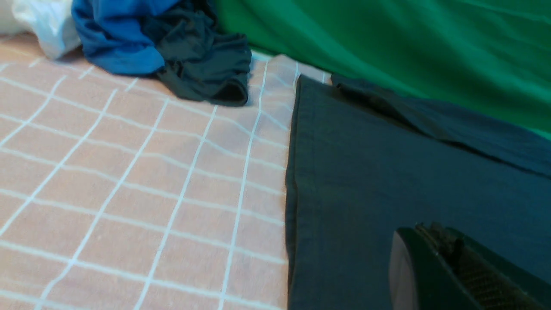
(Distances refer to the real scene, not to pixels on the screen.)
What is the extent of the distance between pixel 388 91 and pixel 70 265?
1.804ft

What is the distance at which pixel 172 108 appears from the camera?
457mm

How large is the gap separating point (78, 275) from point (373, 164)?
334 mm

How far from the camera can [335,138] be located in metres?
0.498

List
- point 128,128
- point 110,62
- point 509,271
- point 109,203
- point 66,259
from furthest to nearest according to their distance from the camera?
1. point 110,62
2. point 128,128
3. point 109,203
4. point 66,259
5. point 509,271

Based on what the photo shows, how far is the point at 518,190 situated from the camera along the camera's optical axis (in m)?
0.512

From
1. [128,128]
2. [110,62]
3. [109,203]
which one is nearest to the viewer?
[109,203]

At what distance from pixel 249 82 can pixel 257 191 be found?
248 mm

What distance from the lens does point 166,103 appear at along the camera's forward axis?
18.12 inches

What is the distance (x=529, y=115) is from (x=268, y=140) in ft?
1.652

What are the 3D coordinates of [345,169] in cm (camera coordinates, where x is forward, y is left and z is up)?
(44.2, -7.8, -1.1)

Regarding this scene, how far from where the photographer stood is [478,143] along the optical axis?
0.594 m

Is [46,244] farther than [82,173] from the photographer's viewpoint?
No

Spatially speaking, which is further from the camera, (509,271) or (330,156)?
(330,156)

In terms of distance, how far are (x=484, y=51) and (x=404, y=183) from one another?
0.334 metres

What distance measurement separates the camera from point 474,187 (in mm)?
489

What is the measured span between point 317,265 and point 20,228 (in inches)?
8.63

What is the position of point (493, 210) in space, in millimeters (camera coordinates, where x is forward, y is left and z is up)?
(457, -255, -59)

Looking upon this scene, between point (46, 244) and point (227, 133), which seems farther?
point (227, 133)

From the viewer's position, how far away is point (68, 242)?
27.3 cm

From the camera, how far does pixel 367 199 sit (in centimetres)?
40.7

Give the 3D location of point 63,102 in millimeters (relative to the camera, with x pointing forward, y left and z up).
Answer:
(411, 224, 60)

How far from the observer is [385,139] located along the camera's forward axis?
1.748 feet
